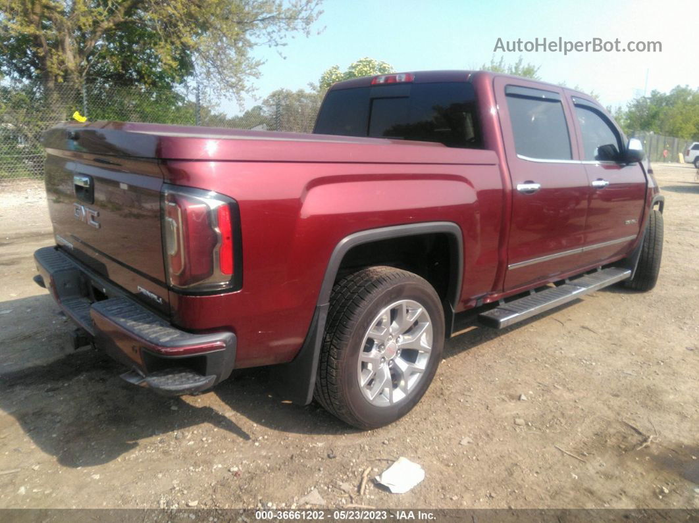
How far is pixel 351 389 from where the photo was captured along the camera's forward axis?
2.55 meters

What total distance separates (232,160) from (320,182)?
1.36 feet

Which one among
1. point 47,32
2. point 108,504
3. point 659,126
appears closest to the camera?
point 108,504

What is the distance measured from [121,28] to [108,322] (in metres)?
14.2

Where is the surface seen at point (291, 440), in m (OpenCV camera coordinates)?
(-0.30, 0.93, 2.69)

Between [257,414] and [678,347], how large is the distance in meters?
3.29

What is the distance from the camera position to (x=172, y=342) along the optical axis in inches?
79.6

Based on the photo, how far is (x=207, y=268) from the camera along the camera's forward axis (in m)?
2.02

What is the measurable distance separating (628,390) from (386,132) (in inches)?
95.4

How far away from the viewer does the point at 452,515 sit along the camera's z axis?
221 cm

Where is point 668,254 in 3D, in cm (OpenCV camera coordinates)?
(443, -9, 717)

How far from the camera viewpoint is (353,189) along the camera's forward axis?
2396mm

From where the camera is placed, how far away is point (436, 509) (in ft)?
7.36

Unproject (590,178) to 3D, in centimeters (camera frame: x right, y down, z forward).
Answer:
(184, -63, 394)

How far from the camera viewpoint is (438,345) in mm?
2973

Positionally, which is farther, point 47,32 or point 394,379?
point 47,32

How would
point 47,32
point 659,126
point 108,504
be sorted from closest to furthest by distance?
point 108,504 → point 47,32 → point 659,126

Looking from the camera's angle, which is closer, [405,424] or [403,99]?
[405,424]

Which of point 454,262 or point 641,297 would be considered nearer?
point 454,262

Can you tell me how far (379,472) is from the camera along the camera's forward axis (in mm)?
2463

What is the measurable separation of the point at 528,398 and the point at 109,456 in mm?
2370

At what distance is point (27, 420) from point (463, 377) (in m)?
2.57

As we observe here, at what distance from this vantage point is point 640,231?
4941mm
